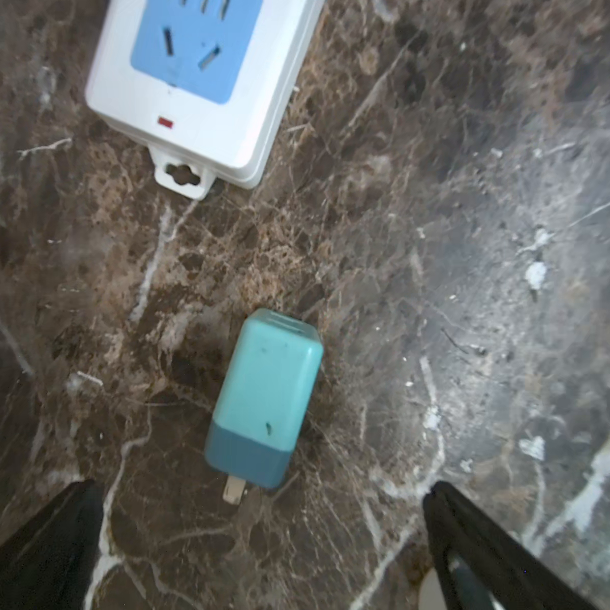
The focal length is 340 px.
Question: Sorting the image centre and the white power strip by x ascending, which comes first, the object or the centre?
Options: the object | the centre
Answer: the object

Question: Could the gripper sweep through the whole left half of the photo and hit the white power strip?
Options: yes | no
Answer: yes

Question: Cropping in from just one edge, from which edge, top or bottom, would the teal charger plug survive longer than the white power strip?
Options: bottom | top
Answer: top

